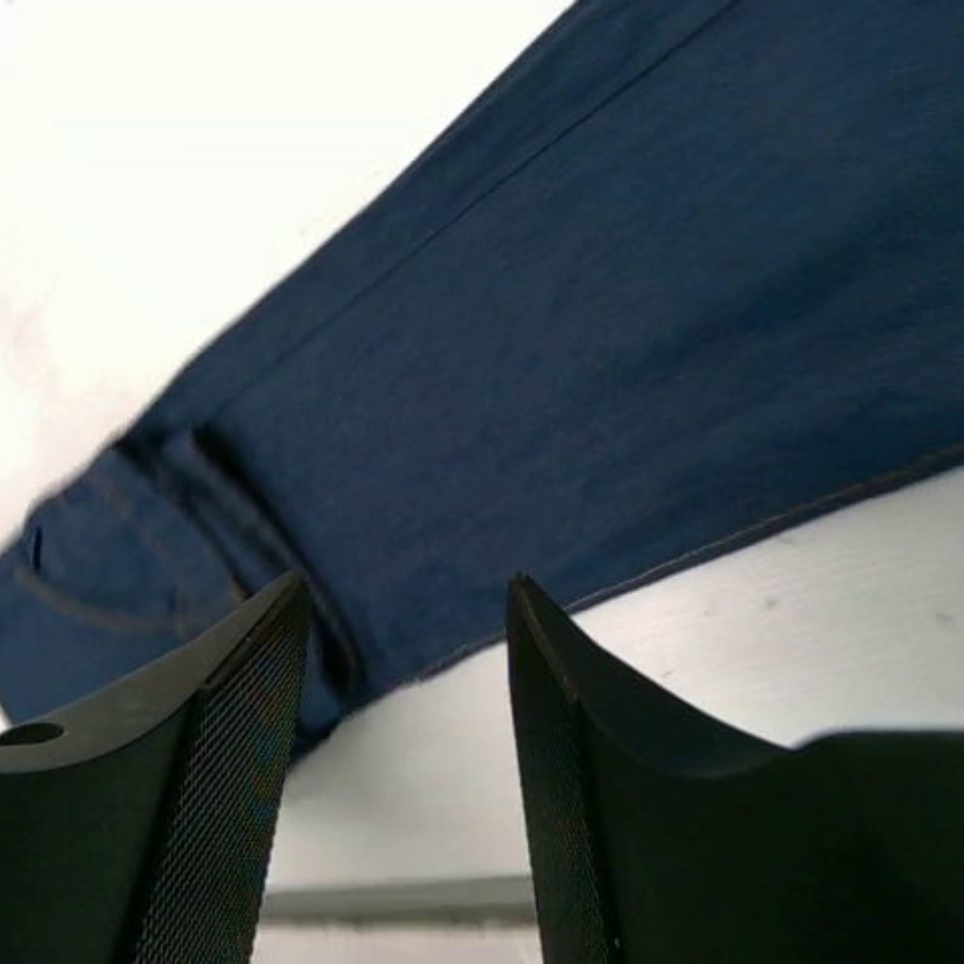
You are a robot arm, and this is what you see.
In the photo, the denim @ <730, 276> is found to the right of the gripper.
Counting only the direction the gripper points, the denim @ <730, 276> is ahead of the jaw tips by 12.0 centimeters.
